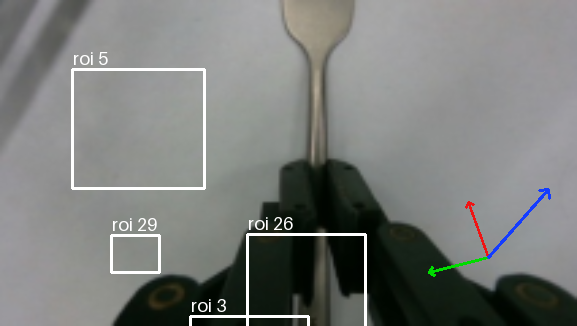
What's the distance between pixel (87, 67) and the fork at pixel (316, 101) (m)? approximately 0.077 metres
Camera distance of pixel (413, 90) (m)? approximately 0.106 metres
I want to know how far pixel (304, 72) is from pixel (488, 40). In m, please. approximately 0.064 metres
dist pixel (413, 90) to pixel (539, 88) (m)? approximately 0.045 metres
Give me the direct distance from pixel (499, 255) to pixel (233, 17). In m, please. approximately 0.130 metres
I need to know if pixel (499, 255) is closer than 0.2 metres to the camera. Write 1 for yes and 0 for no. 1
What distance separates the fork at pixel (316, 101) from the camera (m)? approximately 0.104 metres
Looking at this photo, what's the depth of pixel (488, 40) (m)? approximately 0.104 metres
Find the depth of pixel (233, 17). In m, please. approximately 0.101 metres
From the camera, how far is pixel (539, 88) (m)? approximately 0.107 metres
